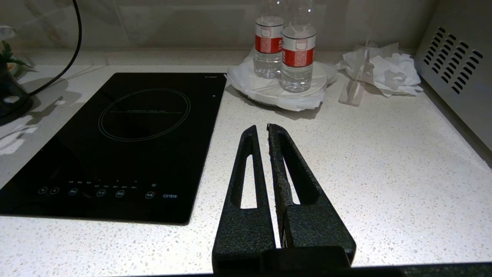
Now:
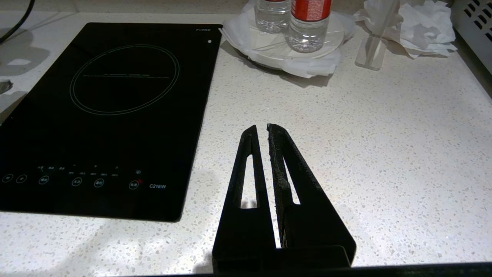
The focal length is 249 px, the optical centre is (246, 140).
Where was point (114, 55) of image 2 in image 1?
[136, 96]
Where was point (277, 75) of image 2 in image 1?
[272, 111]
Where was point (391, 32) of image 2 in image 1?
[366, 77]
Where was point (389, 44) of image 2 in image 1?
[366, 86]
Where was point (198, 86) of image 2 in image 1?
[206, 119]
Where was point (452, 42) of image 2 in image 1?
[419, 84]
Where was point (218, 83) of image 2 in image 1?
[223, 117]
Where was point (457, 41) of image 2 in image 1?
[422, 84]
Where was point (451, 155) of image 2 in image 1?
[422, 171]
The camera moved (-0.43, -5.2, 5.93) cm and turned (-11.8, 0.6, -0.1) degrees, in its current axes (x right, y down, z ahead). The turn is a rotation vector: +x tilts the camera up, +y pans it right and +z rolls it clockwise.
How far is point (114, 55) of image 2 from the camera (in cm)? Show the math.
In image 1: (136, 96)
Lens distortion: small
With the camera's turn undone = (136, 96) rotated by (11.8, -0.6, 0.1) degrees = (126, 40)
Disparity in y = 40 - 55 = -15 px
Pixels from centre = 40 - 140 = -100 px
Depth = (focal length * move down - pixels from centre * move ahead) / disparity = (249 * (-5.2) - (-100) * 5.93) / (-15) = (-1294.8 - (-593)) / (-15) = -701.8 / (-15) = 46.8 cm
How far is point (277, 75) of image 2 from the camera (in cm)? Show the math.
In image 1: (272, 111)
Lens distortion: small
With the camera's turn undone = (272, 111) rotated by (11.8, -0.6, 0.1) degrees = (271, 57)
Disparity in y = 57 - 75 = -18 px
Pixels from centre = 57 - 140 = -83 px
Depth = (focal length * move down - pixels from centre * move ahead) / disparity = (249 * (-5.2) - (-83) * 5.93) / (-18) = (-1294.8 - (-492.19)) / (-18) = -802.61 / (-18) = 44.6 cm
